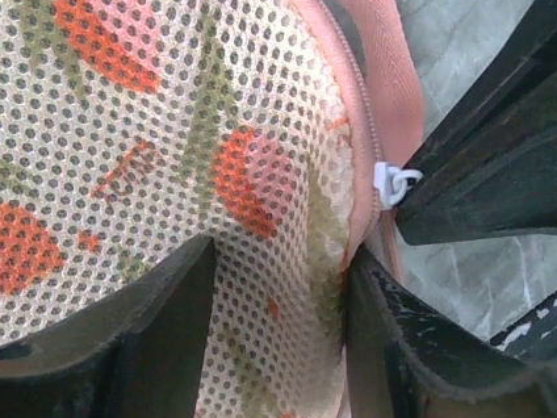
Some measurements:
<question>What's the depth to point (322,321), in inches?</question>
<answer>~5.3 inches</answer>
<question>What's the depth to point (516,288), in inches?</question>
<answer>~7.9 inches</answer>
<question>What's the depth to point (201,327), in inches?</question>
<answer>~5.1 inches</answer>
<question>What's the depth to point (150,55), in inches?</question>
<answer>~4.8 inches</answer>
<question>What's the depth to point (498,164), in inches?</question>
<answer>~3.9 inches</answer>
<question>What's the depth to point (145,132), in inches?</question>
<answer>~5.0 inches</answer>
